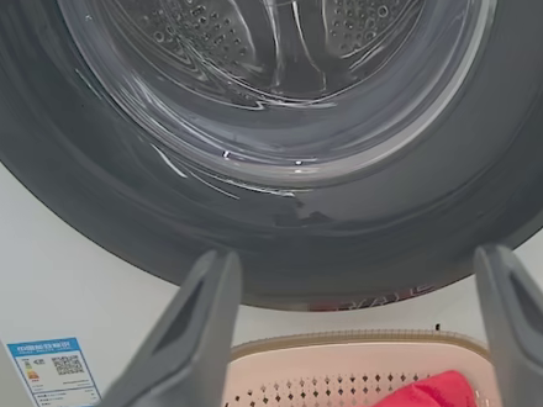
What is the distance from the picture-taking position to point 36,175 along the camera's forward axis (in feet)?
1.58

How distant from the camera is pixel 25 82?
0.46 metres

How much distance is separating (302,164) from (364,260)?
10.5cm

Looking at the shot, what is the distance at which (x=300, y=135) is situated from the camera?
1.715 feet

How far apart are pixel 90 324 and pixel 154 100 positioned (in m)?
0.23

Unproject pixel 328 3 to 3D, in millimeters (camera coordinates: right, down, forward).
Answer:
(48, -161, 490)

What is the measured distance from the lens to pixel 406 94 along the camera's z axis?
470 mm

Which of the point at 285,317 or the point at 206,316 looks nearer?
the point at 206,316

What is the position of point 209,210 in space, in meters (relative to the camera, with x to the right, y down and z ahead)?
(-0.047, 0.007, 0.493)

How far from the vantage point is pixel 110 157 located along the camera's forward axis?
481 millimetres

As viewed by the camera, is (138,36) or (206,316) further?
(138,36)

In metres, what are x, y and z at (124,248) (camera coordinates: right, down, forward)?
(-0.113, 0.037, 0.498)

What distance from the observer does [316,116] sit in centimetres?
52.1

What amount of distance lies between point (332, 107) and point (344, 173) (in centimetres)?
8.2

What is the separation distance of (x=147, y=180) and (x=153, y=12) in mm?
132

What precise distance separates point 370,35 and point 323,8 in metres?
0.04

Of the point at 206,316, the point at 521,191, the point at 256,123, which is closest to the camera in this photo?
the point at 206,316

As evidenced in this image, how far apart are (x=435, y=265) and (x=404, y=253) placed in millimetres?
23

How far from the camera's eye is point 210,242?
493 mm

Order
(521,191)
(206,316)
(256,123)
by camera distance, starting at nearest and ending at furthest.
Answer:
(206,316) < (521,191) < (256,123)

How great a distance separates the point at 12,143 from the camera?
1.542 ft

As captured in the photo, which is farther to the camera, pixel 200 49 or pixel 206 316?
pixel 200 49

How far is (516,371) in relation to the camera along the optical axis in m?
0.08
